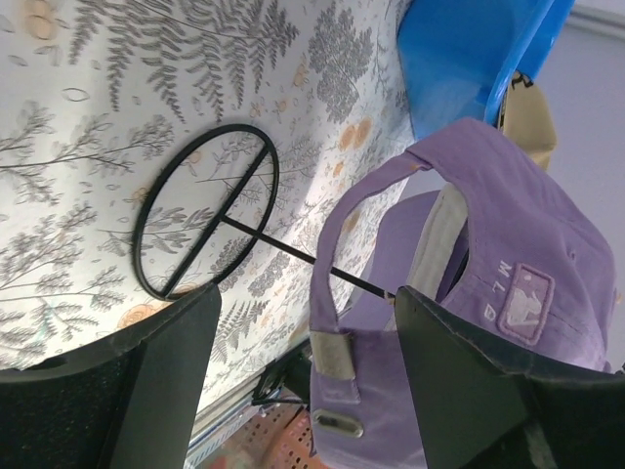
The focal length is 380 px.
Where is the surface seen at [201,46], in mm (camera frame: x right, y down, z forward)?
(-60, -103, 200)

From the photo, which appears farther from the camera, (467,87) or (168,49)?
(467,87)

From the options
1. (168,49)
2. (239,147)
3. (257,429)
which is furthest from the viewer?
(257,429)

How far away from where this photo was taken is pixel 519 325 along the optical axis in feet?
0.49

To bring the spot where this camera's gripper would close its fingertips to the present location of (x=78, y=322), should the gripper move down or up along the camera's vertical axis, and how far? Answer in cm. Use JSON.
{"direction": "down", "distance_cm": 3.0}

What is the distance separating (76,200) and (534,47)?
0.76 metres

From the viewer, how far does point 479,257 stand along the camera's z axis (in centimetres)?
15.5

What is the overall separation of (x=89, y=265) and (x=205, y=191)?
0.09 m

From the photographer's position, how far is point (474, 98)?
1.243ft

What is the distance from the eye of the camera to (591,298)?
165 millimetres

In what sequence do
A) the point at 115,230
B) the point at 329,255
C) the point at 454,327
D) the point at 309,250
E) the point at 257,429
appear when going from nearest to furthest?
1. the point at 454,327
2. the point at 329,255
3. the point at 115,230
4. the point at 309,250
5. the point at 257,429

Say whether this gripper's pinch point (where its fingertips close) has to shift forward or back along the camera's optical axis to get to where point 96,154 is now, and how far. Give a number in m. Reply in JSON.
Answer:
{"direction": "forward", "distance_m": 0.030}

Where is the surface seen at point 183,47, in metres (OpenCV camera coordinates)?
(-0.067, -0.098, 0.191)

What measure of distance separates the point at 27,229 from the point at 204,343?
0.11 m

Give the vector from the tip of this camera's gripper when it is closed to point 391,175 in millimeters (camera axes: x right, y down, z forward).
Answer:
(37, -47, 15)

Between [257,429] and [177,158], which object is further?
[257,429]

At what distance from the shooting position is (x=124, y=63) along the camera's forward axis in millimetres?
170

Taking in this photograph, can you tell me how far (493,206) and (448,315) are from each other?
7.8cm

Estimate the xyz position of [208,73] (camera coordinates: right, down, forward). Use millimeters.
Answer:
(-60, -94, 213)

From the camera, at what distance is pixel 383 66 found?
413mm

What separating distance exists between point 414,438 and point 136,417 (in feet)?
0.39

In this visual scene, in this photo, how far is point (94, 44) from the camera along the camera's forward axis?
155 millimetres

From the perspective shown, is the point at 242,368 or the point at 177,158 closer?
the point at 177,158

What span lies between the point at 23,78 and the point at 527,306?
21.3 cm

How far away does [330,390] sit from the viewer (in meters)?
0.16

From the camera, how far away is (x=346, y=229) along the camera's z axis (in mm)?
594

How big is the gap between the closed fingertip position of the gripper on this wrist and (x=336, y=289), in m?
0.58
